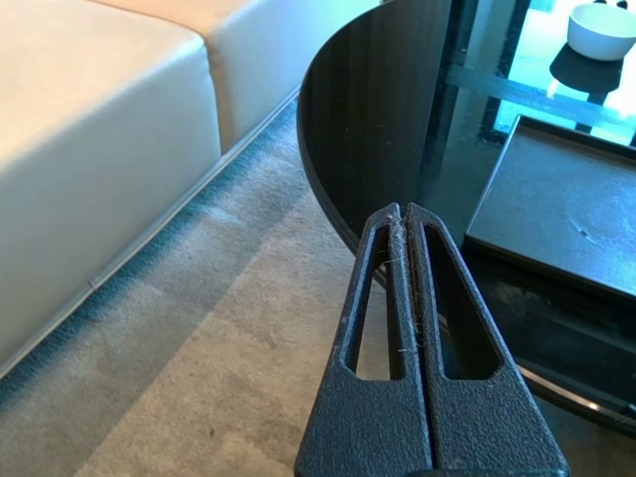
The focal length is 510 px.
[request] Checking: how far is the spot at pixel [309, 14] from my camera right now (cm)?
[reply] 121.1
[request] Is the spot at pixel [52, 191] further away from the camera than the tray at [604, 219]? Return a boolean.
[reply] True
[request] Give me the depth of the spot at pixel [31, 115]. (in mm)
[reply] 694
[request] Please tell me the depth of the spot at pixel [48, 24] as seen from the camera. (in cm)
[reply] 88.4
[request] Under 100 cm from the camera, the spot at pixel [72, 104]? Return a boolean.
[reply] True
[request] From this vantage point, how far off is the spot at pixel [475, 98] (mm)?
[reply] 710
